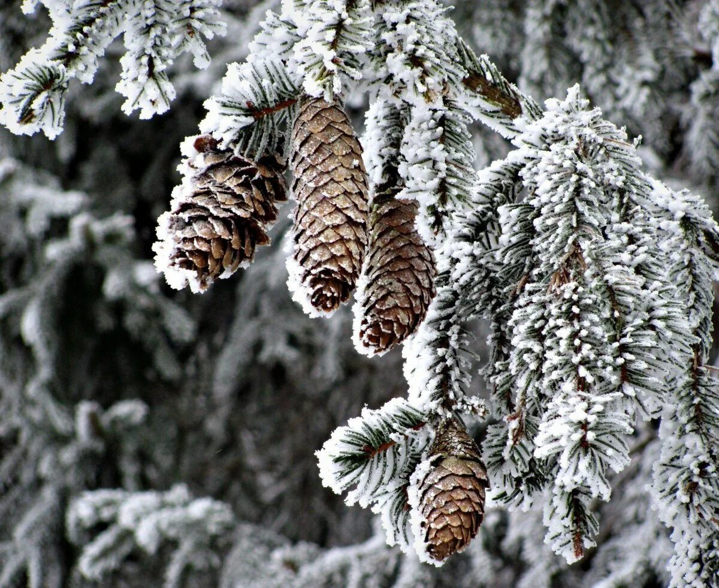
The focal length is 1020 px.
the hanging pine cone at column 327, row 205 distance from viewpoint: 21.0 inches
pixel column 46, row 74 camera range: 21.9 inches
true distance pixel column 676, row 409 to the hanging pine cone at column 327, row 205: 9.8 inches
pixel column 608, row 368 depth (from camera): 20.8 inches
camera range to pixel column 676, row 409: 24.0 inches
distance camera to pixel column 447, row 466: 22.0 inches
